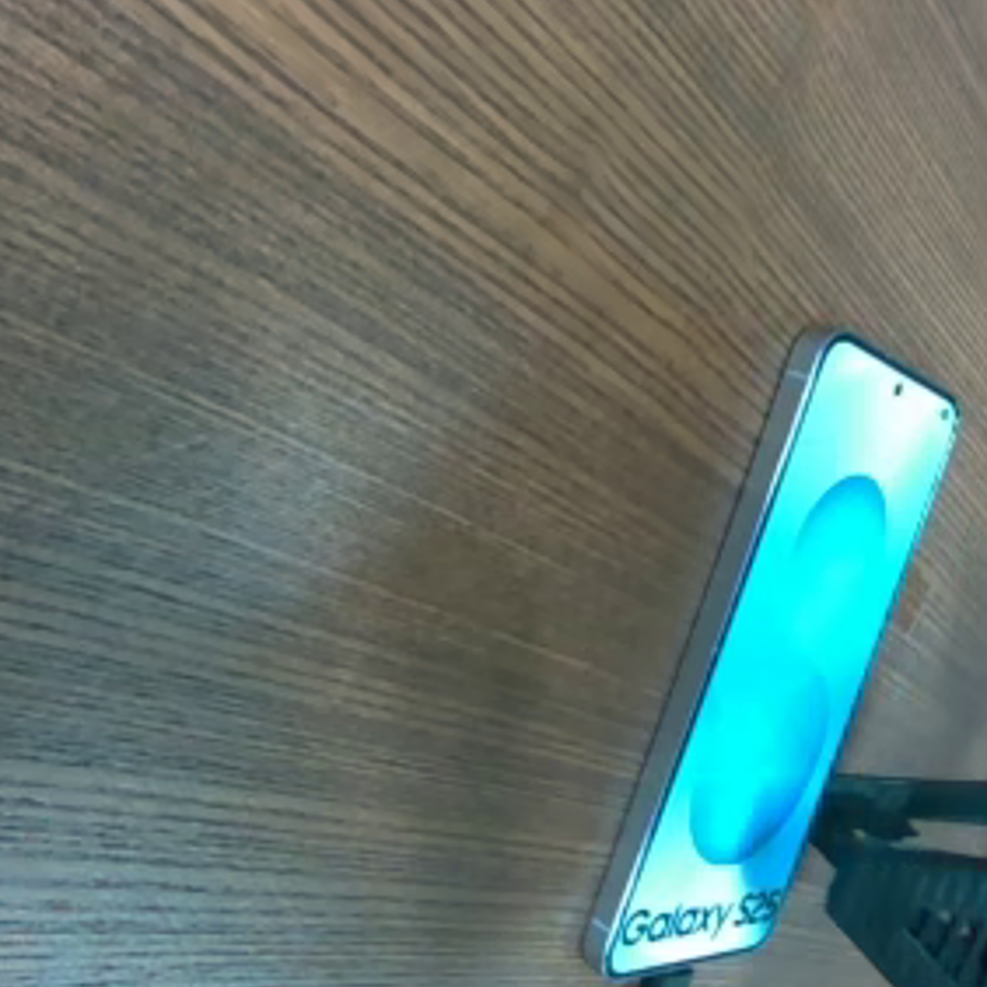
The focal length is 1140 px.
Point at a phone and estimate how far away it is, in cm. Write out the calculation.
Position in the image: (859, 439)
Edges: (663, 969), (888, 358)
Apparent span = sqrt((888 - 663)^2 + (969 - 358)^2) = 651 px
Actual span: about 14.5 cm
Distance from the camera = focal length * actual span / apparent span = 1140 * 14.5 / 651 = 25.4 cm
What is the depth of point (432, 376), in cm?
16.9
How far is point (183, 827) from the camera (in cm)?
16.0
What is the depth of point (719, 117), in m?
0.198
